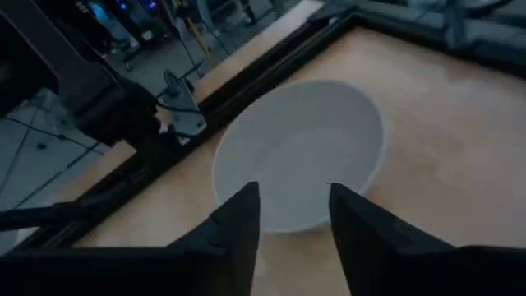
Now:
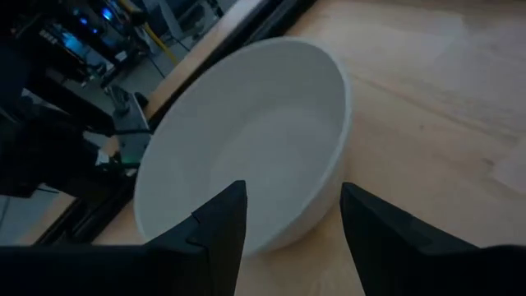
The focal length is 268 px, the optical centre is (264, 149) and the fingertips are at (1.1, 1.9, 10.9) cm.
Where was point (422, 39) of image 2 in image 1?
[416, 81]
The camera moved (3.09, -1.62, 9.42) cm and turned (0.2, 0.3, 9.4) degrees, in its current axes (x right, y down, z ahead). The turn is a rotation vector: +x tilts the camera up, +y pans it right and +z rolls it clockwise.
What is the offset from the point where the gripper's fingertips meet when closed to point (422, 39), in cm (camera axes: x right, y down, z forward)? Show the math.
In image 1: (416, 81)
Lens distortion: small
Corrected for the turn = (416, 81) rotated by (-0.2, -0.3, -9.4) degrees = (401, 58)
Disparity in x = 401 − 422 = -21 px
Pixels from centre = 401 − 264 = 137 px
Depth = (focal length × move right − pixels from centre × move ahead) ÷ disparity = (268 × 3.09 − 137 × 9.42) ÷ (-21) = (828.12 − 1290.54) ÷ (-21) = -462.42 ÷ (-21) = 22.0 cm
Right of the camera = (x − centre x) × depth ÷ focal length = (422 − 264) × 22.0 ÷ 268 = 13.0 cm
Down from the camera = (y − centre y) × depth ÷ focal length = (39 − 149) × 22.0 ÷ 268 = -9.0 cm
Offset = (right, down, depth) − fingertips = (13.0, -9.0, 22.0) − (1.1, 1.9, 10.9) = (11.9, -10.9, 11.1) cm
Between the fingers? no
